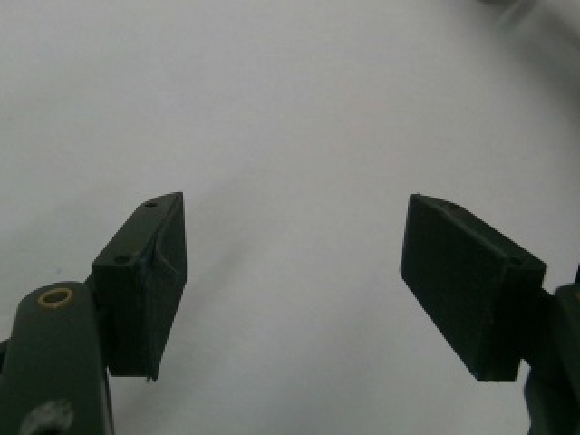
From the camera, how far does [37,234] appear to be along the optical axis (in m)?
0.133

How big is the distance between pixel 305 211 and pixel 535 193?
0.167 m

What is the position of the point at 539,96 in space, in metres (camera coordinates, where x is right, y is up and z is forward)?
(0.188, 0.091, 0.314)

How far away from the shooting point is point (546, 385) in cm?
7.1

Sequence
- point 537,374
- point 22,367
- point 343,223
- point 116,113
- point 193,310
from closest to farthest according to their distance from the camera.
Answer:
point 22,367 < point 537,374 < point 193,310 < point 116,113 < point 343,223

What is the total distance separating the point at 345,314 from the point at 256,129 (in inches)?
3.80

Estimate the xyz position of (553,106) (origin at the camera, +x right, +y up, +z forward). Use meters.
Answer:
(0.199, 0.085, 0.316)

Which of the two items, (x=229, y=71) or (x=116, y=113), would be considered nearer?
(x=116, y=113)

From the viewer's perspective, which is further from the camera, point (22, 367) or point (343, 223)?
point (343, 223)

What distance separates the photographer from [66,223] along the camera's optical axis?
5.48 inches

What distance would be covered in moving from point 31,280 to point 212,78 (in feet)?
0.409

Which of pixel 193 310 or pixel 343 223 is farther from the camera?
pixel 343 223

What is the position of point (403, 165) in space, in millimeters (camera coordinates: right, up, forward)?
(62, 29, 225)

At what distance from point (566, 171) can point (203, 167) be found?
0.255 meters

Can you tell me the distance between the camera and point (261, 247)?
16.9 centimetres

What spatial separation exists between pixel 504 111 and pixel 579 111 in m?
0.087

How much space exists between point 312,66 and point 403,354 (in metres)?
0.161

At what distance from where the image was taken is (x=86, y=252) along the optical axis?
138 millimetres

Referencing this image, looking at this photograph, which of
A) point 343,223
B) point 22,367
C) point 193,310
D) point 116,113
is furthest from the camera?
point 343,223

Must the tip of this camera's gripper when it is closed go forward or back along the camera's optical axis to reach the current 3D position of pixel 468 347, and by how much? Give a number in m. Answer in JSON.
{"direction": "back", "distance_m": 0.028}

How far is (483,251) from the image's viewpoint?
0.081 m

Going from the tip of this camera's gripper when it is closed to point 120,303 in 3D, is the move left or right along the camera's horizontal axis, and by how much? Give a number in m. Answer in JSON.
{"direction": "left", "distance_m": 0.031}

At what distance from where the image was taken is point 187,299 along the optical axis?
14.7 centimetres

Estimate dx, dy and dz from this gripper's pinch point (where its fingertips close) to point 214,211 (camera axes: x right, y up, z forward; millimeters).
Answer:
(-32, 5, 55)

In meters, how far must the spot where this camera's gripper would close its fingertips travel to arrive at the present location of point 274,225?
0.064

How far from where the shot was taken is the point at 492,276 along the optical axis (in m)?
0.078

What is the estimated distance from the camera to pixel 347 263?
183 millimetres
